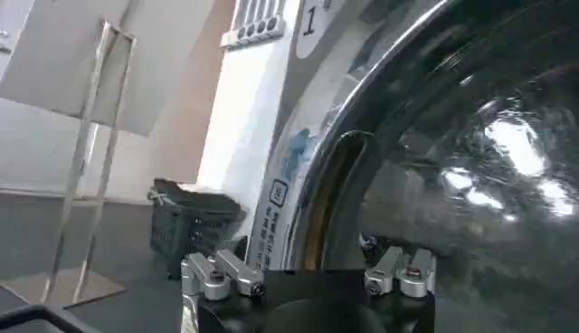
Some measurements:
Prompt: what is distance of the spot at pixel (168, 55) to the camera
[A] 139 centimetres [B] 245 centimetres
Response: A

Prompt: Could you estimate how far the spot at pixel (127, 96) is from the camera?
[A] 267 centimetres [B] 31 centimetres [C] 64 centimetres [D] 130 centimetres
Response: D

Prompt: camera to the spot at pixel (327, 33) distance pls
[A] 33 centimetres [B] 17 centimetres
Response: A

